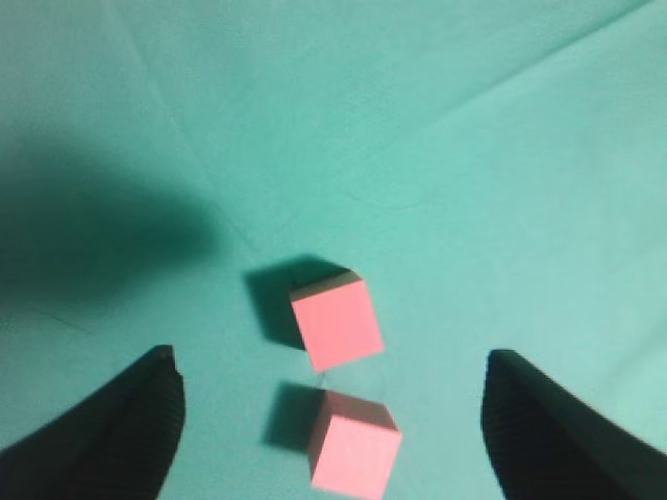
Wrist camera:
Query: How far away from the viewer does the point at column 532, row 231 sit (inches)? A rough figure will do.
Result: roughly 10 inches
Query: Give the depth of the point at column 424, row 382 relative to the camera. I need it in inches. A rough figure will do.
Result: roughly 10 inches
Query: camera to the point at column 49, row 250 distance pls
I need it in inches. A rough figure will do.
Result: roughly 9 inches
